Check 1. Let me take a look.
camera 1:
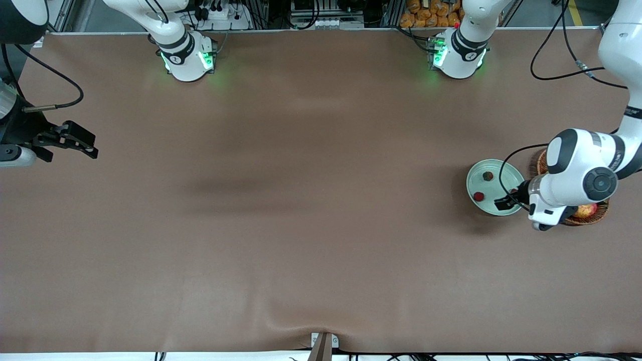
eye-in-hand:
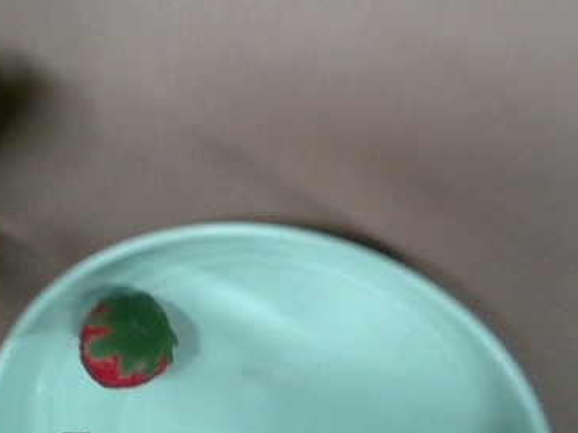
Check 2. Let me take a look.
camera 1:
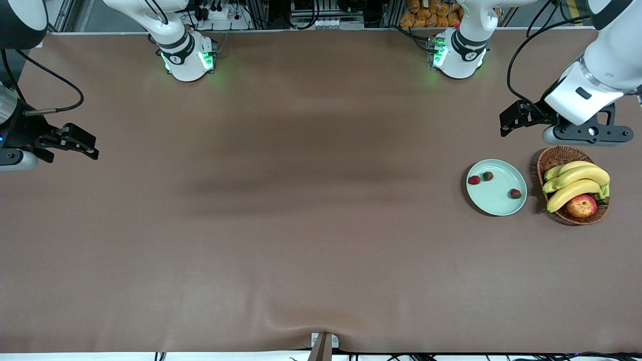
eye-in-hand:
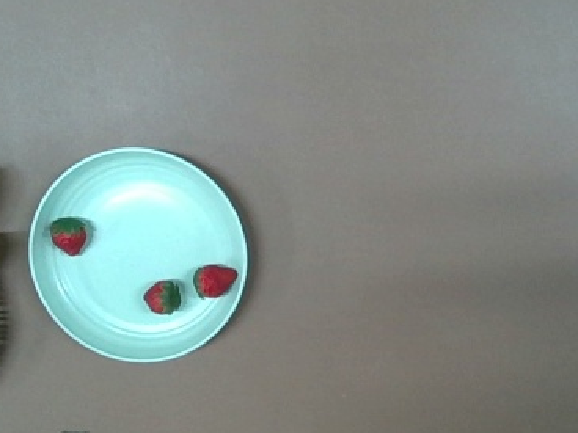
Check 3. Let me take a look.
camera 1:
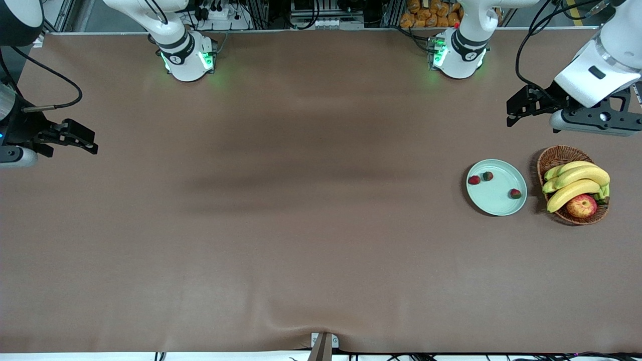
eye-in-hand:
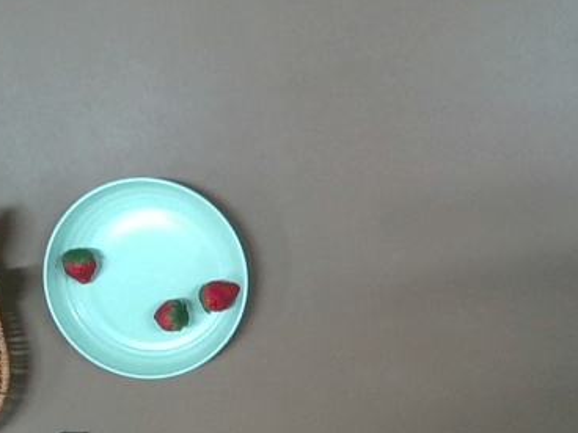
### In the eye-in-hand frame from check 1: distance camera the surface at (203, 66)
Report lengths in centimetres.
19.3 centimetres

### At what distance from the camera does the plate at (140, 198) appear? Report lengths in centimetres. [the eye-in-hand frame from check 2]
57.0 centimetres

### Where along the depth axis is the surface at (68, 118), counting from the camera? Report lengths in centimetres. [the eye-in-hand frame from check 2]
56.7 centimetres

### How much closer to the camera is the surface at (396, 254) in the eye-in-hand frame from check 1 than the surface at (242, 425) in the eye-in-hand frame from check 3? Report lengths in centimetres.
43.1 centimetres

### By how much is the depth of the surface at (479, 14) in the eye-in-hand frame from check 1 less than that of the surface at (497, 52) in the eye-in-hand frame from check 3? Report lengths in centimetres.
41.0 centimetres

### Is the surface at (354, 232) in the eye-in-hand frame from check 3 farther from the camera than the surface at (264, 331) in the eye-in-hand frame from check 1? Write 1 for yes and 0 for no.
1

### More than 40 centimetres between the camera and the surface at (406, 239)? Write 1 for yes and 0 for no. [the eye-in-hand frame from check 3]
1

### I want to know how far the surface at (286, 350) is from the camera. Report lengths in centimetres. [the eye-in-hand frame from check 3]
62.1 centimetres

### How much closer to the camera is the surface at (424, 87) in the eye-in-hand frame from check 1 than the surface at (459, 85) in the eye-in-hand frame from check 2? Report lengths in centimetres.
36.6 centimetres

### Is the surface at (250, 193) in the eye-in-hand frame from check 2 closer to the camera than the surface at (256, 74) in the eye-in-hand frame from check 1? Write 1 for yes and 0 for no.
0

